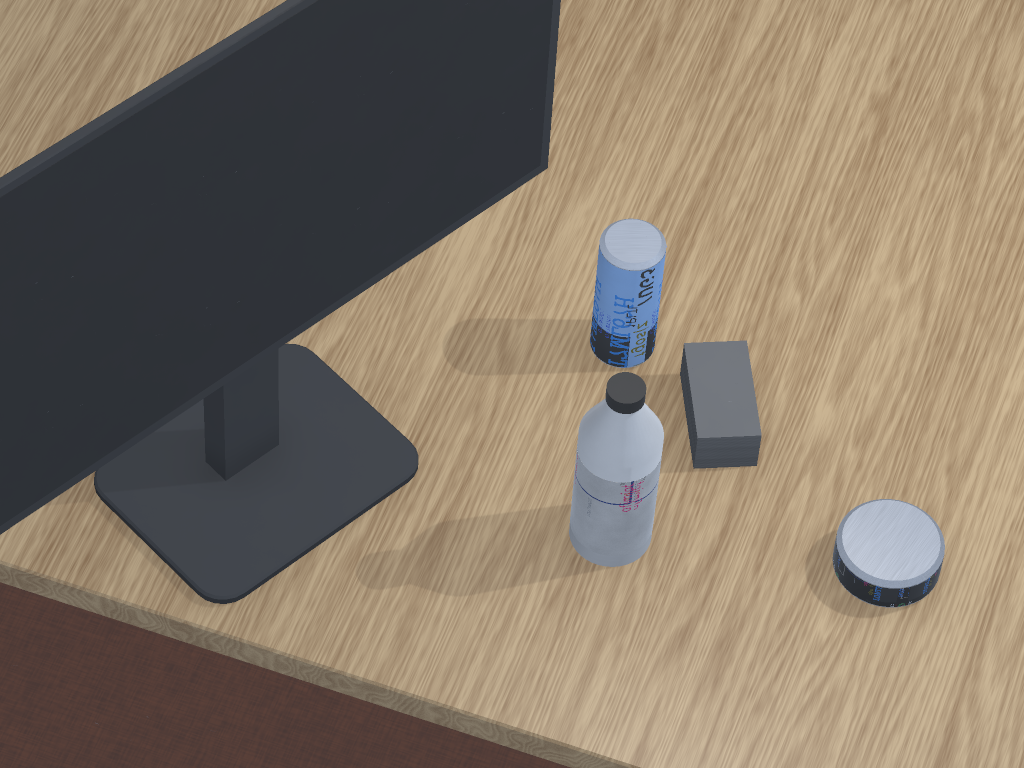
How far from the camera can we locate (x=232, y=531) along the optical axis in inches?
119.33

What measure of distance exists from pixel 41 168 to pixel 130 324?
23.1cm

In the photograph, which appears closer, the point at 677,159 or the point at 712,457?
the point at 712,457

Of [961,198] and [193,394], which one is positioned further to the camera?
[961,198]

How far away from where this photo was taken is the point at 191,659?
12.925 ft

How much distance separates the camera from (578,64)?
132.27 inches

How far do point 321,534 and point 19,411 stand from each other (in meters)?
0.354

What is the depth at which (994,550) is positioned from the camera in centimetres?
306.4

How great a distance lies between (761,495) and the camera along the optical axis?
3087 millimetres

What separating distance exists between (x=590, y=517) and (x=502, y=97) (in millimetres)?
331

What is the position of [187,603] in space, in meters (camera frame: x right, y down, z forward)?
(-0.251, 0.170, 3.000)

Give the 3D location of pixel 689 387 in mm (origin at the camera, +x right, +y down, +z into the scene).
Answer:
(142, 3, 3103)

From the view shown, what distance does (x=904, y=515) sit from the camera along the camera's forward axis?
3.038m

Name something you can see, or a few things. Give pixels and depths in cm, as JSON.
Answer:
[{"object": "monitor", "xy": [243, 260], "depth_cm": 284.6}, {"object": "bottle", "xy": [616, 475], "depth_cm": 294.2}]

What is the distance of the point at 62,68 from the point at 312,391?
1.364ft

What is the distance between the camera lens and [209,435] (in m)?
3.036

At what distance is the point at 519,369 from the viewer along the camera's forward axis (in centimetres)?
315.4
